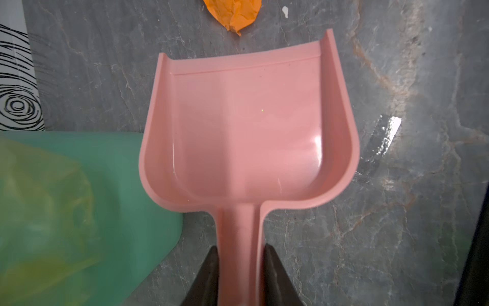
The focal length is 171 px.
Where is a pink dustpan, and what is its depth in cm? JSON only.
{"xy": [246, 126], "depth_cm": 12.5}
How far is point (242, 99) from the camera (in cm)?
12.6
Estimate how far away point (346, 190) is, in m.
0.194
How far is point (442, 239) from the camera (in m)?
0.172
